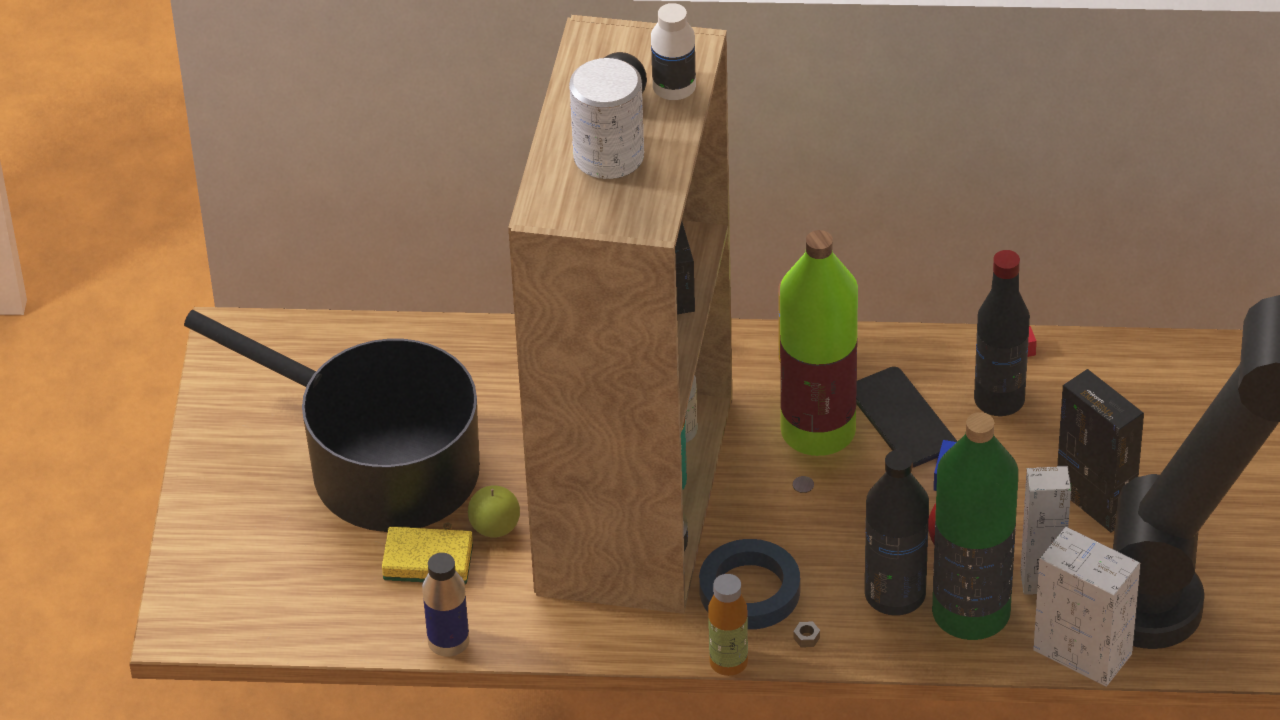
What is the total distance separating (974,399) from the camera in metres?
4.919

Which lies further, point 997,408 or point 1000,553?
point 997,408

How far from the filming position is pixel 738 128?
5010 millimetres

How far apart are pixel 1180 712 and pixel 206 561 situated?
4.389 feet

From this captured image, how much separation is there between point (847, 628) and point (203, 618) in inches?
28.53

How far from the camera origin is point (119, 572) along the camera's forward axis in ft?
18.279

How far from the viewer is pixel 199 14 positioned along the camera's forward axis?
4.925m

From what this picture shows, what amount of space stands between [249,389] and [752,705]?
845 mm

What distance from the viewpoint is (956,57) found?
4907 mm

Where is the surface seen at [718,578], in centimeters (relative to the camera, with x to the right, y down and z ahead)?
(8.6, 23.8, 457.2)

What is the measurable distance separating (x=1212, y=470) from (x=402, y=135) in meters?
1.139

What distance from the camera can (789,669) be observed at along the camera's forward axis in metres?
4.651

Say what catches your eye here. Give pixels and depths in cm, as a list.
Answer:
- pot (380, 426): 491.3 cm
- bottle (975, 533): 454.1 cm

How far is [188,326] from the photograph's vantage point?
191.05 inches

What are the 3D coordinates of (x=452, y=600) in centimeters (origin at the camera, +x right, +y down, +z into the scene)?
(-20.6, 26.4, 461.0)

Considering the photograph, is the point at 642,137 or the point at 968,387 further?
the point at 968,387

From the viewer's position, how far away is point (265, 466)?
16.010 ft
